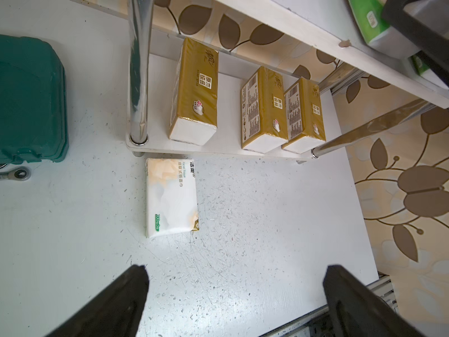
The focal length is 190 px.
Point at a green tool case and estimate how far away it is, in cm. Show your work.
Position in the image: (17, 121)
Opposite edges: (18, 37), (18, 163)
Apparent size = 163 - 37 = 126 px
Real size ~ 18.7 cm
Distance = focal length * real size / apparent size = 190 * 18.7 / 126 = 28.2 cm
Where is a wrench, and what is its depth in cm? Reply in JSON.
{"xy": [19, 174], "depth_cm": 29.8}
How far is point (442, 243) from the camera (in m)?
0.550
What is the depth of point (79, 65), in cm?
38.2
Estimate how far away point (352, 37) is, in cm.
18.0
